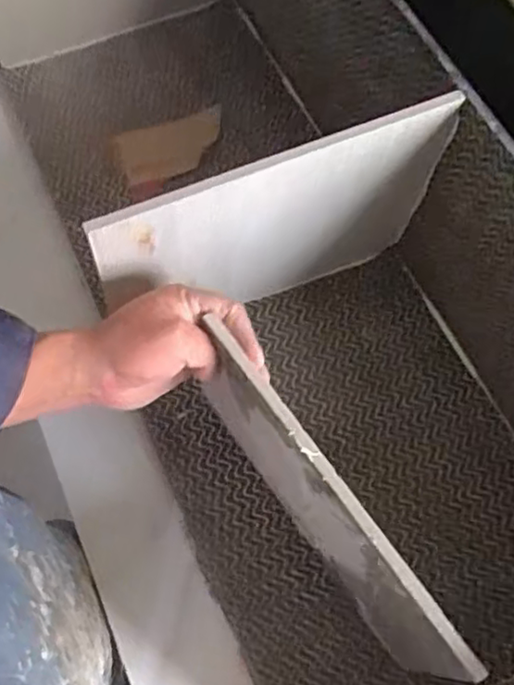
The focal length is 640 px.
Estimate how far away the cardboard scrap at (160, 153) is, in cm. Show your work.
Opposite edges: (115, 160), (220, 129)
True span ≈ 11.8 cm
Span in pixels = √((220 − 115)² + (160 − 129)²) = 109 px
Depth = focal length × true span / span in pixels = 640 × 11.8 / 109 = 69.3 cm
